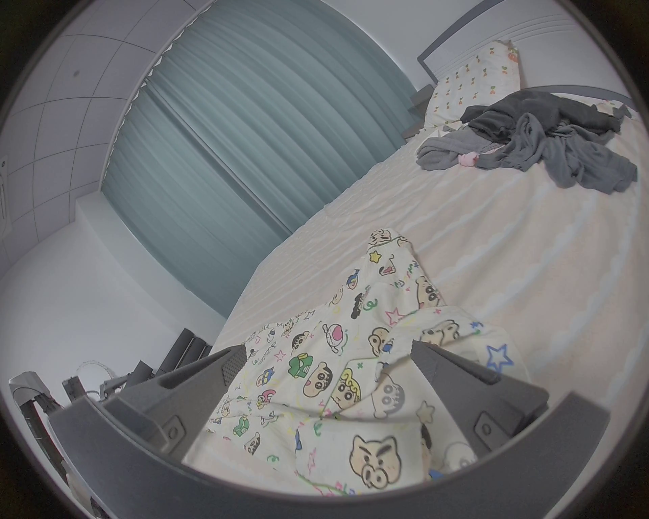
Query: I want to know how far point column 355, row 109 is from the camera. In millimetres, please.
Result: Estimated at 1095 millimetres.
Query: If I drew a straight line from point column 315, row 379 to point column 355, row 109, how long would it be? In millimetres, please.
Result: I get 1624 millimetres.
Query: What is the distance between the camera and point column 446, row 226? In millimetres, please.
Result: I'd estimate 260 millimetres.
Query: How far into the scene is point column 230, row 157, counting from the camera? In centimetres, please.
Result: 126.0 centimetres from the camera.
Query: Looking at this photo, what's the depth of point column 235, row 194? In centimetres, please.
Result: About 142.3 centimetres.
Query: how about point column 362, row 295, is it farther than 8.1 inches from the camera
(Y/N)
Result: Y
